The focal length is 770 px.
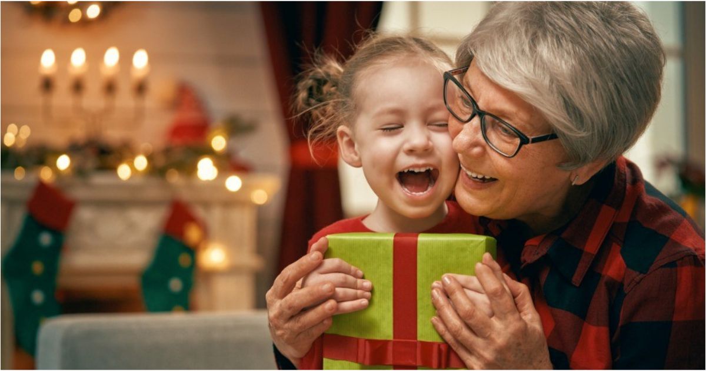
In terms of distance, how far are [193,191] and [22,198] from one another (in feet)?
2.12

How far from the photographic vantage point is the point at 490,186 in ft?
3.57

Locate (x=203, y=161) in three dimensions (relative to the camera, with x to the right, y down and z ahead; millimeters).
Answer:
(-604, -96, 3121)

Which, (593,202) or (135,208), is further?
(135,208)

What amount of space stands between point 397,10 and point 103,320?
2651 mm

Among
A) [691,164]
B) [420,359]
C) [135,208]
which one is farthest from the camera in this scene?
[691,164]

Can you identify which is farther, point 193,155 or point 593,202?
point 193,155

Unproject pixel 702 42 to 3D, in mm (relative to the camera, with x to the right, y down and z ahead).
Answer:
(1949, -798, 4309)

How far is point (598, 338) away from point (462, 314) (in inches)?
8.7

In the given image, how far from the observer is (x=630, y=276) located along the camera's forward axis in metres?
1.04

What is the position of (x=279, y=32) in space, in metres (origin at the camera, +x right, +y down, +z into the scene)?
(-0.33, -0.69, 3.48)

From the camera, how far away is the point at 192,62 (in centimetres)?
360

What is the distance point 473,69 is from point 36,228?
2.31 m

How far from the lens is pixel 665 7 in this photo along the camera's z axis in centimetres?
439

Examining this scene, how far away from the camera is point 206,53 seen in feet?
11.9

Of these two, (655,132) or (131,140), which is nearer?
(131,140)

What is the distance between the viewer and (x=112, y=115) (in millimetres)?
3484

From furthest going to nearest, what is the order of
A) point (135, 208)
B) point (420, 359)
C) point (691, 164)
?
1. point (691, 164)
2. point (135, 208)
3. point (420, 359)

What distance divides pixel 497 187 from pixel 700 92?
145 inches

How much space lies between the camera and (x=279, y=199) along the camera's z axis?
3709 millimetres

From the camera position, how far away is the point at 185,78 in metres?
3.58

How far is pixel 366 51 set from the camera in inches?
50.8

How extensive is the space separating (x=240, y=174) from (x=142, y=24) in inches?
35.3
